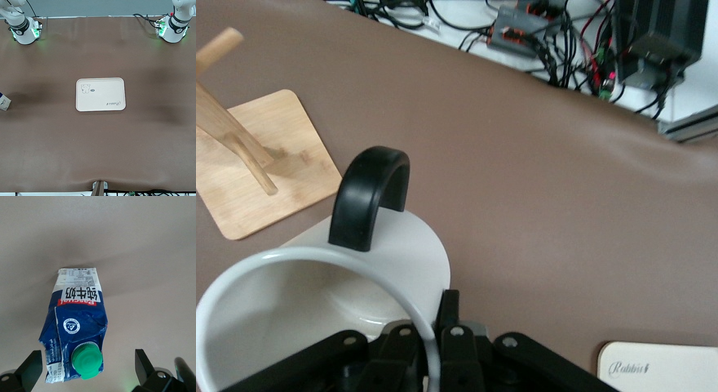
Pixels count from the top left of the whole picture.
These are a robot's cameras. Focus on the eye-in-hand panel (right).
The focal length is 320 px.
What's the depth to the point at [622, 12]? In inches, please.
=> 25.1 in
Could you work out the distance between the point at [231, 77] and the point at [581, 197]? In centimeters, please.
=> 58.3 cm
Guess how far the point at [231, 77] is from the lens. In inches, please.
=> 17.1 in
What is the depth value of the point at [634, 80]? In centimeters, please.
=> 63.7 cm
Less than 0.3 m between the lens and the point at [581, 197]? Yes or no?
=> no
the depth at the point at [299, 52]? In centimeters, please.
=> 46.5 cm
